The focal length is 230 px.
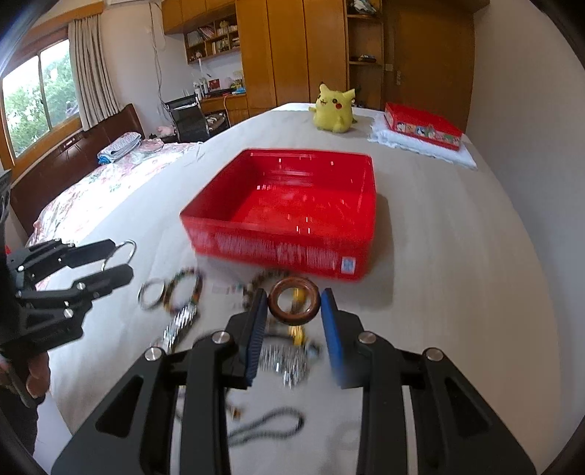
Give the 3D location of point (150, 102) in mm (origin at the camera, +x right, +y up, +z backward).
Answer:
(-1797, 1720, -2066)

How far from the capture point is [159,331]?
22.3 cm

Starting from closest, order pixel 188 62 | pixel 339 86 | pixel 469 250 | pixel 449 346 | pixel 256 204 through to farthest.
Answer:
pixel 449 346 → pixel 469 250 → pixel 256 204 → pixel 339 86 → pixel 188 62

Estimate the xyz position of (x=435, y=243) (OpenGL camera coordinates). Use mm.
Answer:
(218, -8, -296)

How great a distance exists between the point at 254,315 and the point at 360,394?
155 millimetres

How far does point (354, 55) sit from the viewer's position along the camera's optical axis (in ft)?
5.172

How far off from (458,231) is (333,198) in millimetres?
232

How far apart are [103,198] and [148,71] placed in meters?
1.923

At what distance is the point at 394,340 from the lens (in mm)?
203

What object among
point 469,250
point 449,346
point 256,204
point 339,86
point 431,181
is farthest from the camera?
point 339,86

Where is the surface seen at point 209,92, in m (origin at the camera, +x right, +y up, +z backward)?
(-1.199, 2.086, -2.620)

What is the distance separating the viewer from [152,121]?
7.249ft

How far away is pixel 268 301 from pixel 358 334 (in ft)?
0.188

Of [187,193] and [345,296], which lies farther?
[187,193]

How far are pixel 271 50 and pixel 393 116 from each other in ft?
6.177

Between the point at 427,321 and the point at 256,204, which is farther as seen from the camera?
the point at 256,204

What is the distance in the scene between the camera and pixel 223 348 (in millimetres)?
72

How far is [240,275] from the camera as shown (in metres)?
0.283

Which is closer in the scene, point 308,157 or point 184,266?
point 184,266

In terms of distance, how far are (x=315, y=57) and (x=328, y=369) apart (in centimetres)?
226.5

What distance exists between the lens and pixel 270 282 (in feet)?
0.890

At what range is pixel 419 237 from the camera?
307 mm

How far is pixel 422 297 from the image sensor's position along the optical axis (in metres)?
0.235
